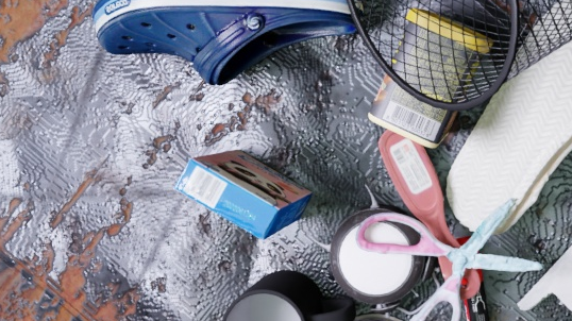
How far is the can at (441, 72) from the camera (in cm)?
86.7
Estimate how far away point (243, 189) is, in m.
0.853
